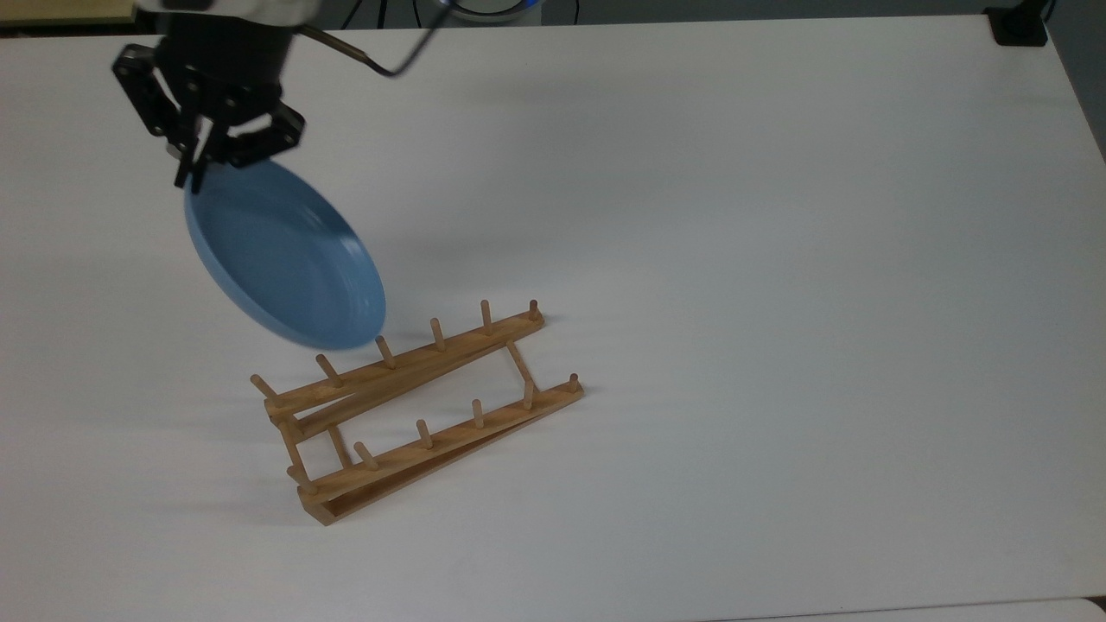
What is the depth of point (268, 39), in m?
0.481
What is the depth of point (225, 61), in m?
0.484
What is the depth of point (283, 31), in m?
0.490
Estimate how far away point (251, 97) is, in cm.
53.3
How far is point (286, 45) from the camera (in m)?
0.500
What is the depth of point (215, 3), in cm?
43.6
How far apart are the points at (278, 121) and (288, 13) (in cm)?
10.6
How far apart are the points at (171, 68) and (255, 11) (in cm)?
10.1
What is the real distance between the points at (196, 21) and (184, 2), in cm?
4.6
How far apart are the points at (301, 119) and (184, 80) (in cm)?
8.3
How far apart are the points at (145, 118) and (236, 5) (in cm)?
15.0
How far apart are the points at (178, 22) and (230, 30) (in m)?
0.038
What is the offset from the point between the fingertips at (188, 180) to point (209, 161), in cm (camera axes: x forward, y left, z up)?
-2.9, -2.9, 1.0
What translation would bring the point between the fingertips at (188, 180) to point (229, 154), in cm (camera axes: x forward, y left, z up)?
-2.7, -4.3, 1.5
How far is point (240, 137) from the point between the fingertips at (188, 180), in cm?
6.0
